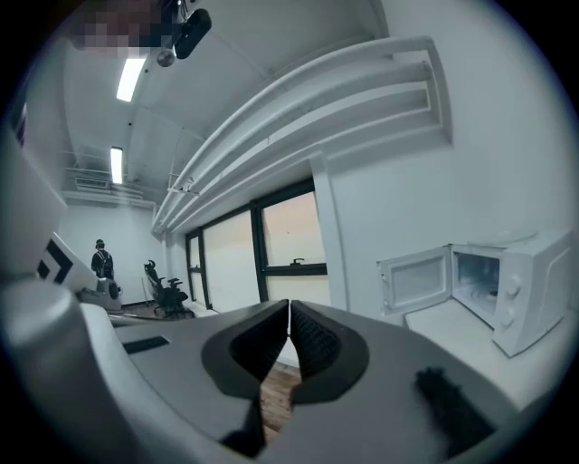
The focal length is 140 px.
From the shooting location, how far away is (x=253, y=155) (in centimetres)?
118.7

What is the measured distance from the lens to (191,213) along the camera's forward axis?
7.344ft

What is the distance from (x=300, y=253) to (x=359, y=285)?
0.667 meters

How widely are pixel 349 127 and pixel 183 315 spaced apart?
12.743 ft

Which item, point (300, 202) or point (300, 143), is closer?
point (300, 143)

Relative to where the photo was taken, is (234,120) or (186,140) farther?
(186,140)

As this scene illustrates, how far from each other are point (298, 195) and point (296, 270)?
2.513 ft

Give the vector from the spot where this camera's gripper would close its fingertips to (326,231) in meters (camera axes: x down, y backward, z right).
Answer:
(-0.057, -0.801, 0.245)

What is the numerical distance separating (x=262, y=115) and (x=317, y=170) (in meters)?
0.931

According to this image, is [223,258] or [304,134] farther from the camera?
[223,258]

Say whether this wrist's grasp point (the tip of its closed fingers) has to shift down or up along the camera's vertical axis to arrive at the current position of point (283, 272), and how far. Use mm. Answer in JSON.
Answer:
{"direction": "down", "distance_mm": 375}

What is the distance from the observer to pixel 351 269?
839mm

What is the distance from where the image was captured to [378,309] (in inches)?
28.36

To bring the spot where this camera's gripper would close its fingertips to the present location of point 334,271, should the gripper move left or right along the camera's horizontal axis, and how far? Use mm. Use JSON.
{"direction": "right", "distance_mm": 294}

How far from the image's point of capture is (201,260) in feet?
8.073

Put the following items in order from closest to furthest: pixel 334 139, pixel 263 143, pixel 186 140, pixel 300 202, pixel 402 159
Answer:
pixel 402 159 → pixel 334 139 → pixel 263 143 → pixel 300 202 → pixel 186 140

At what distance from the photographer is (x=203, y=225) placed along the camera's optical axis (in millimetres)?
2513

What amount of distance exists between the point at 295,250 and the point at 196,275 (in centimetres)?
270.1

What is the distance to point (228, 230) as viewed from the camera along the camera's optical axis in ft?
6.660

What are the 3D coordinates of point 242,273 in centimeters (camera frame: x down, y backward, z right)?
(57.2, -180.1, -68.1)

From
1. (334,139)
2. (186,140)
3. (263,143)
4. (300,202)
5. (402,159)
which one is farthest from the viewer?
(186,140)

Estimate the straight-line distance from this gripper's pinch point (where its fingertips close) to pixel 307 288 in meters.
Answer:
1.296

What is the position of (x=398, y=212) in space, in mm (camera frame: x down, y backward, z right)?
(-120, -705, 656)

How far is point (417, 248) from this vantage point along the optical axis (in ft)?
2.080

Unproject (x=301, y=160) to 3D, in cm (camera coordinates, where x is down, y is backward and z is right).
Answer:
(-57.8, -103.4, 8.7)

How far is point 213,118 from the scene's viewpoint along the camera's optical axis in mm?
1654

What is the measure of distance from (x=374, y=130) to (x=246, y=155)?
114.7 centimetres
